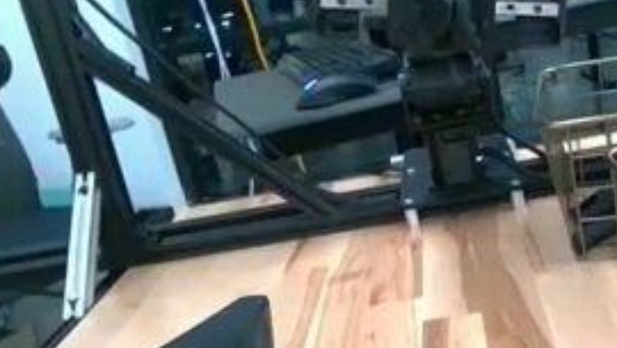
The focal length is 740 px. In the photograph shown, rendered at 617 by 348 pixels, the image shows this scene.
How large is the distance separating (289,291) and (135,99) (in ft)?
0.827

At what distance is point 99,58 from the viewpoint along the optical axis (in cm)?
74.4

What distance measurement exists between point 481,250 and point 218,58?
3.432 meters

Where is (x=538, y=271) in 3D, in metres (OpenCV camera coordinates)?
(0.181, 0.076, 0.559)

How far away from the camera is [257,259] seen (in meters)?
0.739

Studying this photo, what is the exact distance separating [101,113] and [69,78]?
1.72 inches

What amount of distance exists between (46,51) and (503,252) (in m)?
0.468

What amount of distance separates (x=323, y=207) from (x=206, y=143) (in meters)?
0.133

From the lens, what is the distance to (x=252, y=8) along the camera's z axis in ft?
12.841

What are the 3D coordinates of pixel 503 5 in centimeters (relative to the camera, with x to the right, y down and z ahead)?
(14.4, -12.3, 53.2)

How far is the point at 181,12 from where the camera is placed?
12.885 feet

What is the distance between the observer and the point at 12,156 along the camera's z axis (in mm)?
2585

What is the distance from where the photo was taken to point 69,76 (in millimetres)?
749

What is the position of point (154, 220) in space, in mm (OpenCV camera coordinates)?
(-168, 53, 861)

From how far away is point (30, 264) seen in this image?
0.842 m

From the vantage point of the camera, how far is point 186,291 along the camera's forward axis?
27.68 inches

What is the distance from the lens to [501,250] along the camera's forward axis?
0.614m
